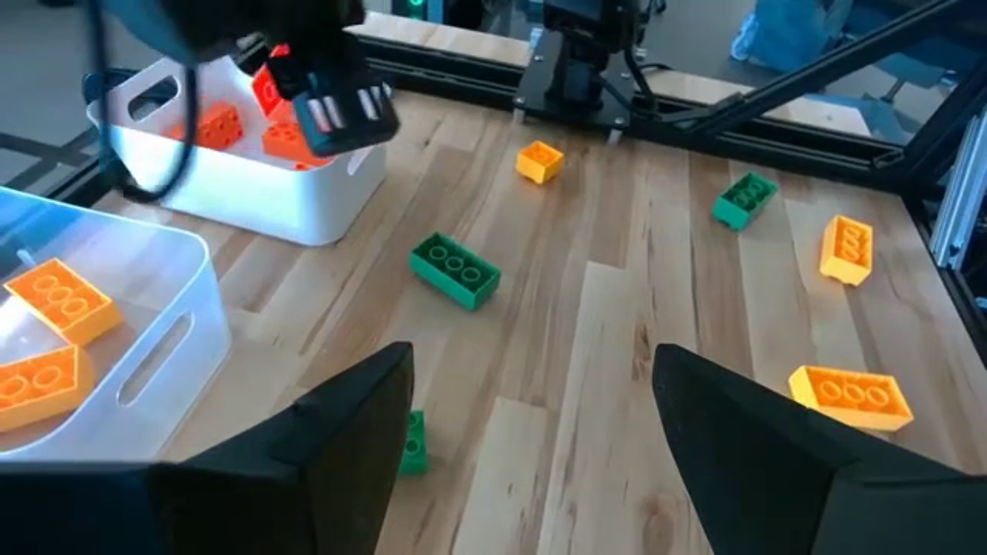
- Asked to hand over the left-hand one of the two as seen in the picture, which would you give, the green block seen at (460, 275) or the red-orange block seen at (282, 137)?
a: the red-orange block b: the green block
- a
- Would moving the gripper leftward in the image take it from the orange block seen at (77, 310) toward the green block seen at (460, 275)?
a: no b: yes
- a
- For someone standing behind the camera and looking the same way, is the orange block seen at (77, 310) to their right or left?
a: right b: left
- b
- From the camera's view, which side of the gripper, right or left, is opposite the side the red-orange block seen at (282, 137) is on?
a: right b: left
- a
